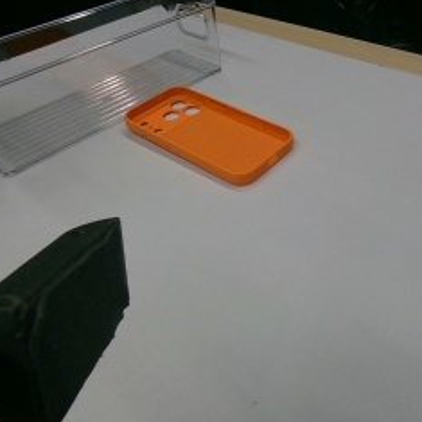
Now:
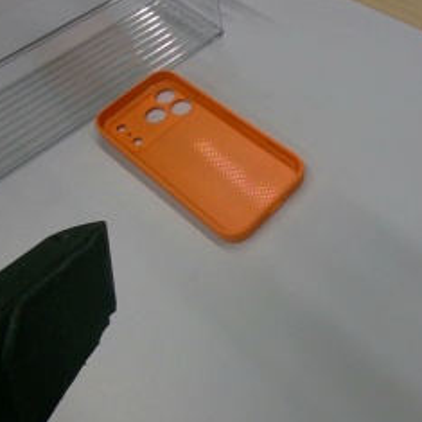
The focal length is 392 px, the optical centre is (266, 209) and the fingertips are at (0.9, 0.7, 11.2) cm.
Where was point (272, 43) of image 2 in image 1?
[260, 74]
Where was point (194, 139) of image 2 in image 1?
[203, 127]
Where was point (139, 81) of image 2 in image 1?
[159, 92]
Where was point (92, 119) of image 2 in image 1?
[117, 122]
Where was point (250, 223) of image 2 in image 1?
[254, 168]
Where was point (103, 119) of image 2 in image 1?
[130, 116]
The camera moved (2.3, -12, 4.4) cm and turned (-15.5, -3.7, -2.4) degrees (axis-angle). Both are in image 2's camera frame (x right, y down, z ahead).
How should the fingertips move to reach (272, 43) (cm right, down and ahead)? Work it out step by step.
Same point in image 1: (260, 74)
Lens distortion: small
Corrected for the turn = (260, 74) rotated by (15.5, 3.7, 2.4) degrees = (295, -60)
Parallax in y = -60 - 43 = -103 px
Pixels from centre = -60 - 209 = -269 px
Depth = (focal length × move down - pixels from centre × move ahead) / parallax = (392 × (-12) - (-269) × 4.4) / (-103) = (-4704 - (-1183.6)) / (-103) = -3520.4 / (-103) = 34.2 cm
Right of the camera = (x - centre x) × depth / focal length = (272 - 266) × 34.2 / 392 = 0.5 cm
Down from the camera = (y - centre y) × depth / focal length = (43 - 209) × 34.2 / 392 = -14.5 cm
Offset = (right, down, depth) - fingertips = (0.5, -14.5, 34.2) - (0.9, 0.7, 11.2) = (-0.4, -15.2, 23.0) cm
Between the fingers? no
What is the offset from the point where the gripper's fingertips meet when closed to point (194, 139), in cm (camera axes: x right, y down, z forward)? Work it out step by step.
Same point in image 1: (203, 127)
Lens distortion: small
Corrected for the turn = (203, 127) rotated by (15.5, 3.7, 2.4) degrees = (230, 5)
Parallax in y = 5 - 139 = -134 px
Pixels from centre = 5 - 209 = -204 px
Depth = (focal length × move down - pixels from centre × move ahead) / parallax = (392 × (-12) - (-204) × 4.4) / (-134) = (-4704 - (-897.6)) / (-134) = -3806.4 / (-134) = 28.4 cm
Right of the camera = (x - centre x) × depth / focal length = (194 - 266) × 28.4 / 392 = -5.2 cm
Down from the camera = (y - centre y) × depth / focal length = (139 - 209) × 28.4 / 392 = -5.1 cm
Offset = (right, down, depth) - fingertips = (-5.2, -5.1, 28.4) - (0.9, 0.7, 11.2) = (-6.1, -5.8, 17.2) cm
Between the fingers? no
